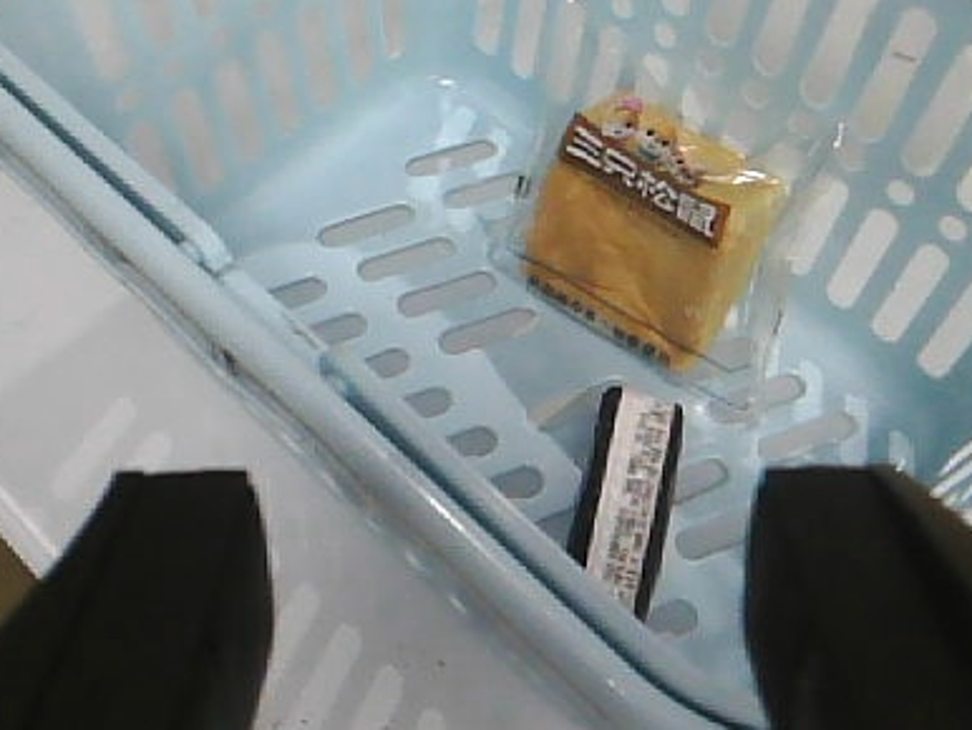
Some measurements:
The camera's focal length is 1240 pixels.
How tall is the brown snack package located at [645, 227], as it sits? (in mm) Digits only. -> 102
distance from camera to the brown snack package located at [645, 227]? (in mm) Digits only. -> 412
